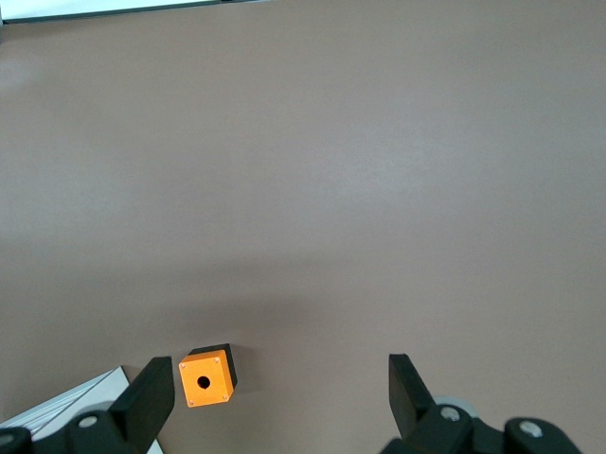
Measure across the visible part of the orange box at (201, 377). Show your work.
Real size ~ 8.4 cm
Edges: (182, 381), (233, 372)
Size in pixels = sqrt((233 - 182)**2 + (381 - 372)**2) = 52 px
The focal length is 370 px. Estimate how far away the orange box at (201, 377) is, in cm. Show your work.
Depth = focal length * real size / size in pixels = 370 * 8.4 / 52 = 59.8 cm
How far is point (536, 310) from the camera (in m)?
0.62
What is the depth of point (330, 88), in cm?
62.0
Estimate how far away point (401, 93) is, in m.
0.61
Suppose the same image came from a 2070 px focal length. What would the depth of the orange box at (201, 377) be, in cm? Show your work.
Depth = focal length * real size / size in pixels = 2070 * 8.4 / 52 = 334.4 cm
